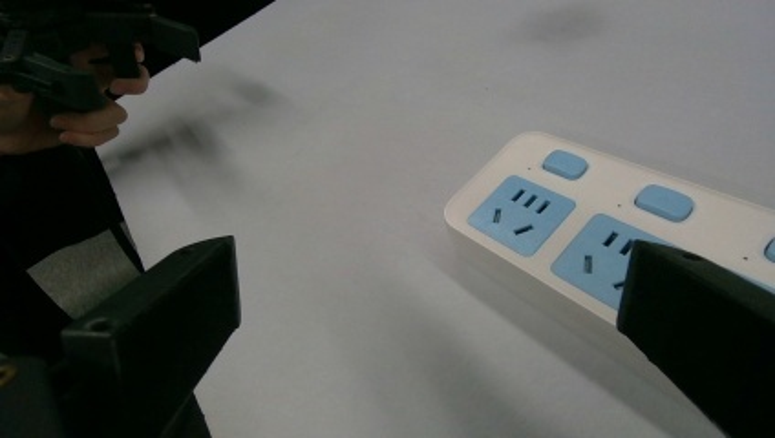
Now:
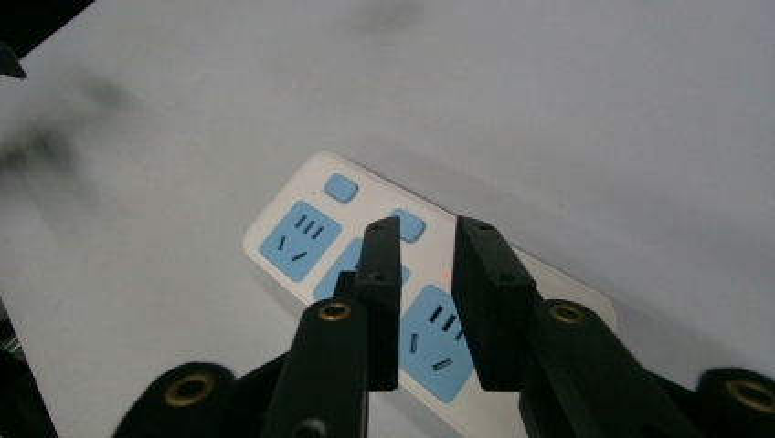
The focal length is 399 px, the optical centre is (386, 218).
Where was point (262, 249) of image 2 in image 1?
[471, 221]
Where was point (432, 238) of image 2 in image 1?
[708, 217]
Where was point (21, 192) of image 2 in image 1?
[165, 172]
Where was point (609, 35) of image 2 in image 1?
out of view
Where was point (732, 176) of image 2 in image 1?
out of view
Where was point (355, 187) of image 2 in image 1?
[584, 163]
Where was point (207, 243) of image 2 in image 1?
[372, 225]
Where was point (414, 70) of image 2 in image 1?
[604, 71]
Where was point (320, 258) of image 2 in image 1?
[553, 232]
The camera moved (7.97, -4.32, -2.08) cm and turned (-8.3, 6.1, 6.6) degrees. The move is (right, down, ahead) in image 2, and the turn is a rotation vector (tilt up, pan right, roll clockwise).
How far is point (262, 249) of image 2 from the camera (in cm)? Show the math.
In image 1: (471, 221)
Lens distortion: small
Without the rotation = (471, 221) rotated by (8.3, -6.1, -6.6) degrees = (425, 156)
Disparity in x = 425 - 262 = 163 px
Pixels from centre = 425 - 386 = 39 px
Depth = (focal length * move right - pixels from centre * move ahead) / disparity = (399 * 7.97 - 39 * (-2.08)) / 163 = (3180.03 - (-81.12)) / 163 = 3261.15 / 163 = 20.0 cm
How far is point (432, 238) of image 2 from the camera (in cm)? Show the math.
In image 1: (708, 217)
Lens distortion: small
Without the rotation = (708, 217) rotated by (8.3, -6.1, -6.6) degrees = (643, 128)
Disparity in x = 643 - 432 = 211 px
Pixels from centre = 643 - 386 = 257 px
Depth = (focal length * move right - pixels from centre * move ahead) / disparity = (399 * 7.97 - 257 * (-2.08)) / 211 = (3180.03 - (-534.56)) / 211 = 3714.59 / 211 = 17.6 cm
